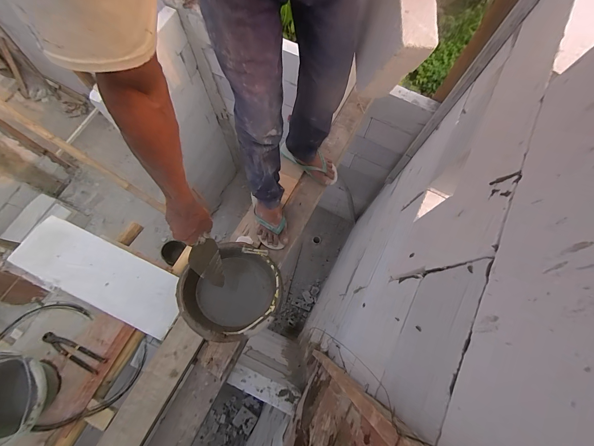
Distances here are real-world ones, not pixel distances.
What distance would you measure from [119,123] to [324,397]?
0.734 m

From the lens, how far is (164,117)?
0.394 metres

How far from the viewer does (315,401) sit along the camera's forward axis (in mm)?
770

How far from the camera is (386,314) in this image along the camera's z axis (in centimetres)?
62.1

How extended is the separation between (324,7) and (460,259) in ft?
1.679

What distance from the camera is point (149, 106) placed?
1.189 feet

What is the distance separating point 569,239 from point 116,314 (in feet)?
3.645

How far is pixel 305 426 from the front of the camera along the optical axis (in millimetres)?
732

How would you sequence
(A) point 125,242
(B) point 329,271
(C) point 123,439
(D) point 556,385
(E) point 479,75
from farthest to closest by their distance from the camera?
(B) point 329,271
(A) point 125,242
(E) point 479,75
(C) point 123,439
(D) point 556,385

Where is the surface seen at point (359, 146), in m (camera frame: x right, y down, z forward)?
(0.433, -0.534, 1.932)

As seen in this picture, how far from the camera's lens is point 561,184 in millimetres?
302

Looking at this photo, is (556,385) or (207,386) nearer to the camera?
(556,385)

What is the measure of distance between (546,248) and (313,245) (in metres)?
2.704

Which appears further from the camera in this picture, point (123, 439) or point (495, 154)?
point (123, 439)

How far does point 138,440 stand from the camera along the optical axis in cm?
81.1

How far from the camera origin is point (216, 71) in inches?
72.53

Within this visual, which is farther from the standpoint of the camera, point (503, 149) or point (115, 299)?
point (115, 299)

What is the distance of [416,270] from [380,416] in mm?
320

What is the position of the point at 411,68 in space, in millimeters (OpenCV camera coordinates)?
(232, -312, 561)

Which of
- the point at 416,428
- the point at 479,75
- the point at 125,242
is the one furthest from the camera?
the point at 125,242

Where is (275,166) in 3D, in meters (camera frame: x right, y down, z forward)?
(-0.065, -0.174, 0.851)

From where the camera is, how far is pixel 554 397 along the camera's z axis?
0.205m

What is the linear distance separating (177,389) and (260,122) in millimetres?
889
